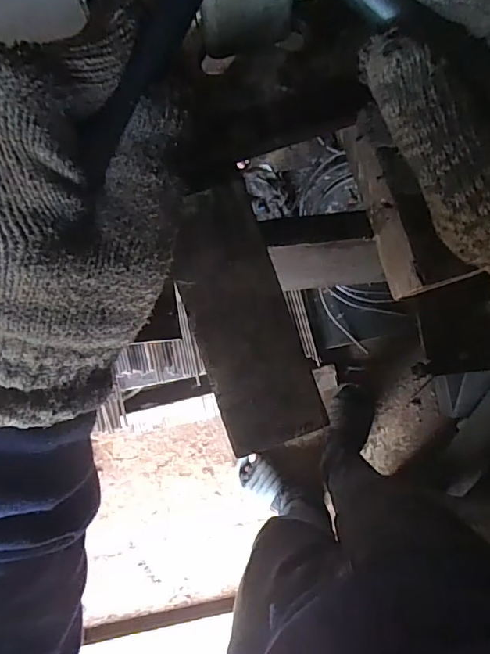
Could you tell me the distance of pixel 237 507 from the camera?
121.6 cm

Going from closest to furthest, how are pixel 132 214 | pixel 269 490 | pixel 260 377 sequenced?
pixel 132 214 → pixel 260 377 → pixel 269 490

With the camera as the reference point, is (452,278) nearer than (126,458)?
Yes

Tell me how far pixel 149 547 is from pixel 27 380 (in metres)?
1.172

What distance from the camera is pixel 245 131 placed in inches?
9.21

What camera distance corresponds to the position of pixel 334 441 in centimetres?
110.9

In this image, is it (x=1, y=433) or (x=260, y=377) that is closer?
(x=1, y=433)

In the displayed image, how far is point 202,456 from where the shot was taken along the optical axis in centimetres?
122.0

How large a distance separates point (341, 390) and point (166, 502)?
0.522 meters

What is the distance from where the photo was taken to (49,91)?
141 millimetres

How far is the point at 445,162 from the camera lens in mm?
170

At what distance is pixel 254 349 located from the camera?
0.775ft

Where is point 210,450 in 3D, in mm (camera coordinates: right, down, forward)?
(-87, 313, 1219)

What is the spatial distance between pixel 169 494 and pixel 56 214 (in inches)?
46.10

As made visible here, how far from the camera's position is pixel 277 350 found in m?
0.237

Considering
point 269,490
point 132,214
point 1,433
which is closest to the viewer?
point 132,214

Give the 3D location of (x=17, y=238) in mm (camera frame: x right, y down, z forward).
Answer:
(-72, -28, 152)

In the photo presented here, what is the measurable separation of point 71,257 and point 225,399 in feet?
0.345

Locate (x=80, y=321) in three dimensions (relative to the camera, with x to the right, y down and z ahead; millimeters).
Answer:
(-59, -2, 173)

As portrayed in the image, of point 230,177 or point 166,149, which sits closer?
point 166,149

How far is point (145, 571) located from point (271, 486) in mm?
393

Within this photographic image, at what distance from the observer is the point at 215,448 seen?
1.219 metres

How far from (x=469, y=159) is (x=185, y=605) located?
129.9cm
